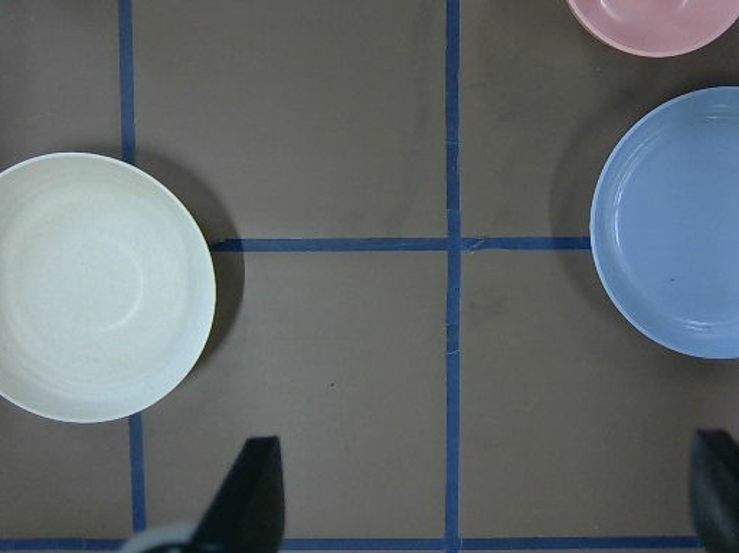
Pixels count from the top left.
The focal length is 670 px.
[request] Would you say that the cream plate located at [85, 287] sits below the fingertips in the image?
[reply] no
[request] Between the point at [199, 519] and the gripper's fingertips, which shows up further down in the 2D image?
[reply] the point at [199, 519]
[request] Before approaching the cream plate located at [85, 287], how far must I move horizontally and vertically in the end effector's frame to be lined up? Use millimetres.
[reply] 276 left, 41 down
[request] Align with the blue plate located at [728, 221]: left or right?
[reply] right
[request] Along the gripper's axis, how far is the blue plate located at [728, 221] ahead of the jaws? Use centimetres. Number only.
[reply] 35.5
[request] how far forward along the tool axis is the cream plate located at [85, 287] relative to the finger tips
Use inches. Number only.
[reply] 13.6
